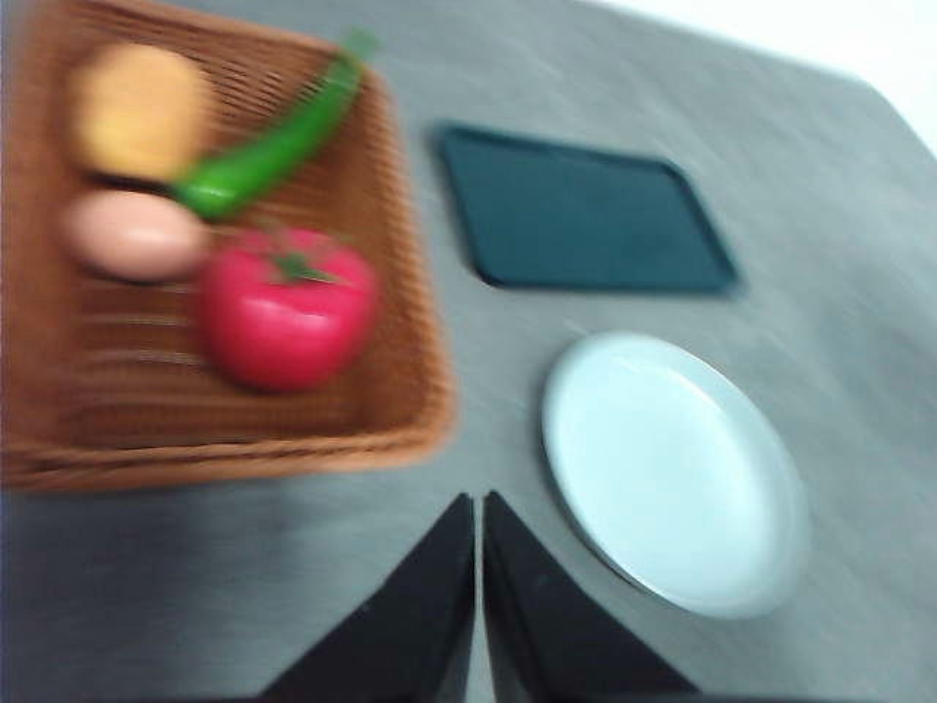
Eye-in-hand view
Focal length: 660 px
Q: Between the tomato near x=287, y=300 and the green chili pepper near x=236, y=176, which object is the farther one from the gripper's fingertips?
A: The green chili pepper.
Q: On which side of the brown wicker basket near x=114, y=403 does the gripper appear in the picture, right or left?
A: Right.
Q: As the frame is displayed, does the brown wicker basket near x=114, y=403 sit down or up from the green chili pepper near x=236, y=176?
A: Down.
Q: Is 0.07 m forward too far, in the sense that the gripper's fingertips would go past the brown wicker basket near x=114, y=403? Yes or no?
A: No.
